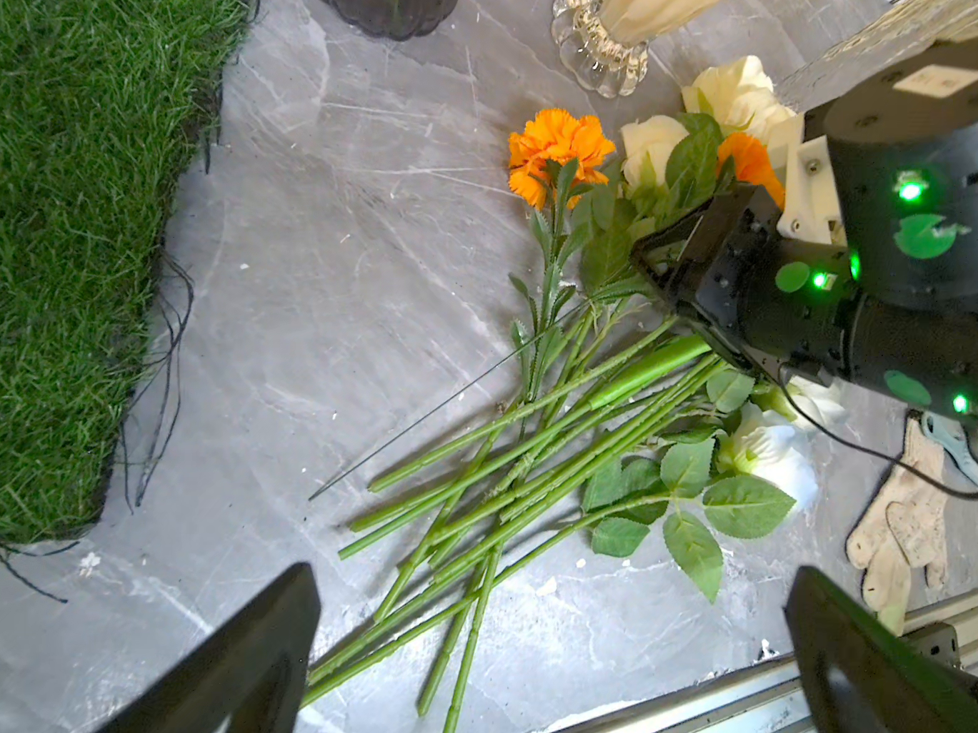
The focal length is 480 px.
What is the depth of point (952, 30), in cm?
34.6
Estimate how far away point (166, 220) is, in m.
0.232
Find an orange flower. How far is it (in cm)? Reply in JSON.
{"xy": [558, 138], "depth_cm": 31.5}
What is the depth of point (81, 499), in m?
0.205
